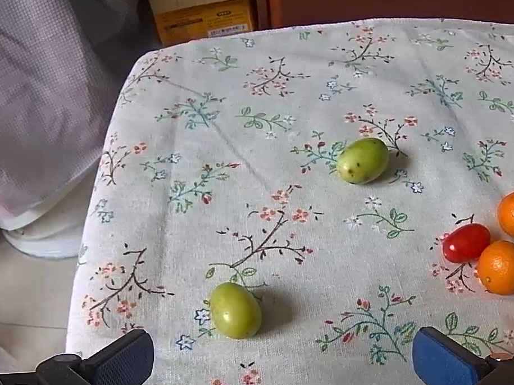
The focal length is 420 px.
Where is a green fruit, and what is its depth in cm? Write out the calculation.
Position in the image: (236, 311)
Endpoints: (233, 282), (238, 339)
Span in pixels = √((238 - 233)² + (339 - 282)²) = 57 px
True span ≈ 2.8 cm
Depth = focal length · true span / span in pixels = 420 · 2.8 / 57 = 20.6 cm
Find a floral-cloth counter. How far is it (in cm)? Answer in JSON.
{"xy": [283, 114], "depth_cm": 31.1}
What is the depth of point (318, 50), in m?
0.356
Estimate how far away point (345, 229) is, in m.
0.247
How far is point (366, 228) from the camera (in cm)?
24.6
